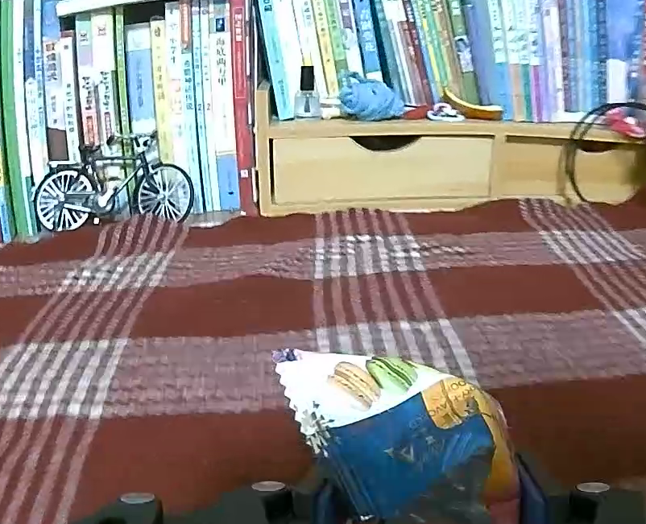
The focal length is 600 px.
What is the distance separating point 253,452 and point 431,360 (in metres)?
0.121

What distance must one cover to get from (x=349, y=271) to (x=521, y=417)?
0.690ft

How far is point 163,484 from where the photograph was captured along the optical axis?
0.809ft

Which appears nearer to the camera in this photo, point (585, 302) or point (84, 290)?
point (585, 302)

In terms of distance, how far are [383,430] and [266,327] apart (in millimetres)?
257

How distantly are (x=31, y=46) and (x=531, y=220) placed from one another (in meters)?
0.548

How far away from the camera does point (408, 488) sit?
120 mm

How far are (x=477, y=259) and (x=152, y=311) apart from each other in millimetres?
254

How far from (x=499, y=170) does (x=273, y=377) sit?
1.338 ft

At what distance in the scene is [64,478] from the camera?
0.816 ft

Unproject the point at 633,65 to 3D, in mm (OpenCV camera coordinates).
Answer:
(362, -248, 629)

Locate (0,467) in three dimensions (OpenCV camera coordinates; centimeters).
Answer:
(-16.4, 9.4, 25.4)

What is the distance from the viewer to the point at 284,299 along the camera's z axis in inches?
16.41

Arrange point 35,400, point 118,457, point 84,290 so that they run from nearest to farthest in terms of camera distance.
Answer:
1. point 118,457
2. point 35,400
3. point 84,290

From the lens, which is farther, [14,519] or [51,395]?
[51,395]

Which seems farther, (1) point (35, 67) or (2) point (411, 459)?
(1) point (35, 67)

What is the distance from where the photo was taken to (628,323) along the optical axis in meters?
0.367

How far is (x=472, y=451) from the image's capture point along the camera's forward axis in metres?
0.123

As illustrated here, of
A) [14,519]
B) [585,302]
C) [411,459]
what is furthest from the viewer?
[585,302]

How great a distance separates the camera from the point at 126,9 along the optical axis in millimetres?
573

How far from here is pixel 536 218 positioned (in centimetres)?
55.9

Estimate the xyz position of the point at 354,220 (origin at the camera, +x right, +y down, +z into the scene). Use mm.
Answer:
(29, -39, 561)

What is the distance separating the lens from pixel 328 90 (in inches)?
24.99
